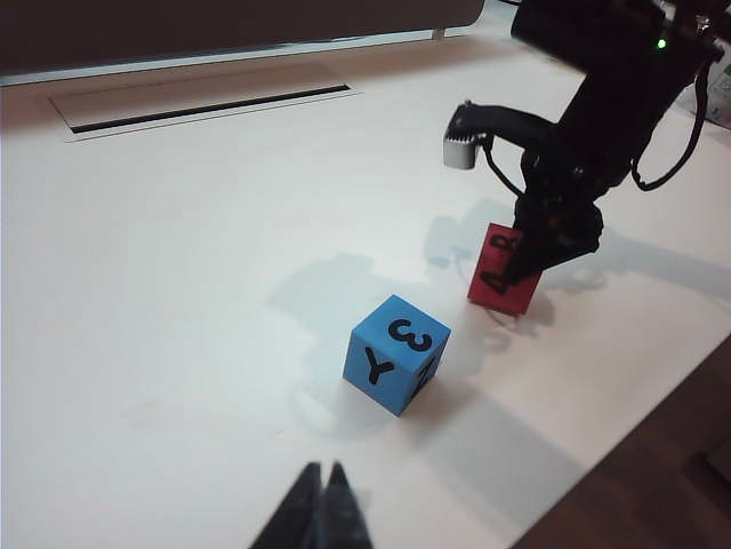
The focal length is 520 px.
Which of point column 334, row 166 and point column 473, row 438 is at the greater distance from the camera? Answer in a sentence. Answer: The more distant is point column 334, row 166.
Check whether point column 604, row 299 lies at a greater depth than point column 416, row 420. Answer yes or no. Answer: Yes.
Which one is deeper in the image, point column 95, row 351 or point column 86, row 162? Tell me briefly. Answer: Point column 86, row 162.
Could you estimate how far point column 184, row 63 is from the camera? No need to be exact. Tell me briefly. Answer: Roughly 72cm.
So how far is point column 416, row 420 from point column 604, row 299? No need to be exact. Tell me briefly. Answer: approx 24cm
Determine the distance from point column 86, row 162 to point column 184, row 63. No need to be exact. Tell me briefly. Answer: Looks like 27cm.
